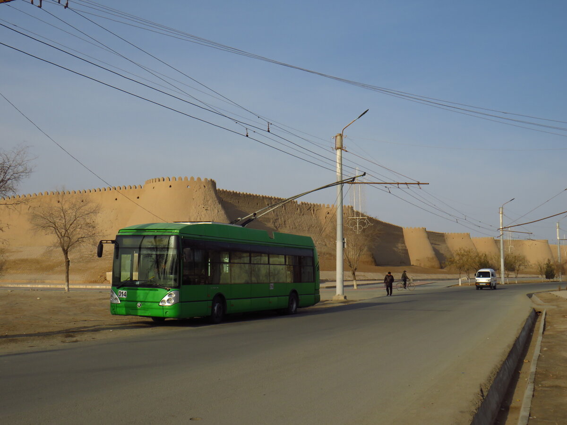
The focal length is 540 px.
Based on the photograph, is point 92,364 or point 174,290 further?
point 174,290

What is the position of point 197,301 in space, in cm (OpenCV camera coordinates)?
(-250, 259, 1562)

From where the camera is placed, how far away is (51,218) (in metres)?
39.7

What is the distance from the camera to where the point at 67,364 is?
8.67 metres

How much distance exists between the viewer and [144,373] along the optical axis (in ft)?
26.3

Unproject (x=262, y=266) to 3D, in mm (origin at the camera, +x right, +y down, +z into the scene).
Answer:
(-746, 1921, 19000)

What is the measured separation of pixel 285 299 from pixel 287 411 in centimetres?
1454

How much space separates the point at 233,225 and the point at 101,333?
6.18 metres

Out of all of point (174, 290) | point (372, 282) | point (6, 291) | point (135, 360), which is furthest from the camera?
point (372, 282)

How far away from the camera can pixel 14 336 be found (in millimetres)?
12242

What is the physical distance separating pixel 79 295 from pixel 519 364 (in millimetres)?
20065

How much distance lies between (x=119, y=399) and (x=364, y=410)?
2866mm

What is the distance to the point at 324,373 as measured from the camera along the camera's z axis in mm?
8203

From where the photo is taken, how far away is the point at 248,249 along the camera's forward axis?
60.2 feet

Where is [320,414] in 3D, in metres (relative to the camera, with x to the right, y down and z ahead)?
(0.40, 2.20, 5.84)

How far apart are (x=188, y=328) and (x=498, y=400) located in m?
9.88

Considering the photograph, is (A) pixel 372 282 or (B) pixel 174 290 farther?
(A) pixel 372 282

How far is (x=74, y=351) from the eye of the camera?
10.2 m

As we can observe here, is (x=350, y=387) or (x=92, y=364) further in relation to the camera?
(x=92, y=364)

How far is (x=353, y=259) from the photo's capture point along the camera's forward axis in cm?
5275

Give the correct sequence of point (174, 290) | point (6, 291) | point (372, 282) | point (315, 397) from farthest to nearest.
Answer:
point (372, 282), point (6, 291), point (174, 290), point (315, 397)

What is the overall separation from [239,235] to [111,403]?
39.1 feet

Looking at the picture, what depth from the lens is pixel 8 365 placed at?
28.2ft
